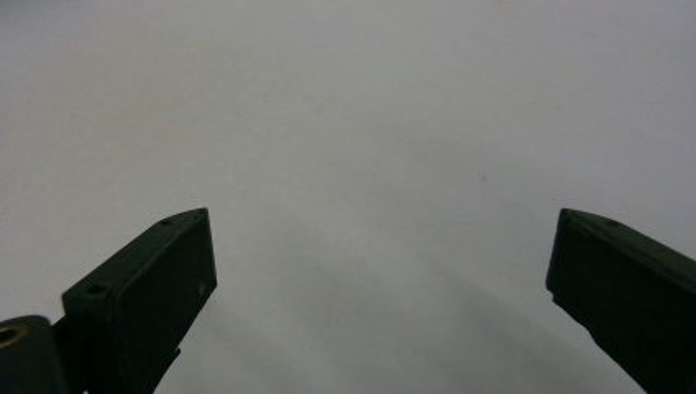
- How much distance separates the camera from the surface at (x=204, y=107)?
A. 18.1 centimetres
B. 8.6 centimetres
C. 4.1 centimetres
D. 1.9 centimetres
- A. 18.1 centimetres
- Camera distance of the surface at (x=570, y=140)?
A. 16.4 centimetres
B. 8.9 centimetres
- A. 16.4 centimetres
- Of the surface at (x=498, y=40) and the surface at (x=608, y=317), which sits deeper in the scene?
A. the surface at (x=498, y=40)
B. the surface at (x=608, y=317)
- A. the surface at (x=498, y=40)
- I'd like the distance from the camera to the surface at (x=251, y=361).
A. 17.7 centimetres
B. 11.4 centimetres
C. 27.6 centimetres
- B. 11.4 centimetres
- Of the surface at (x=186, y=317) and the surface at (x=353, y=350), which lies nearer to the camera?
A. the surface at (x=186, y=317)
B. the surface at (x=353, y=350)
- A. the surface at (x=186, y=317)
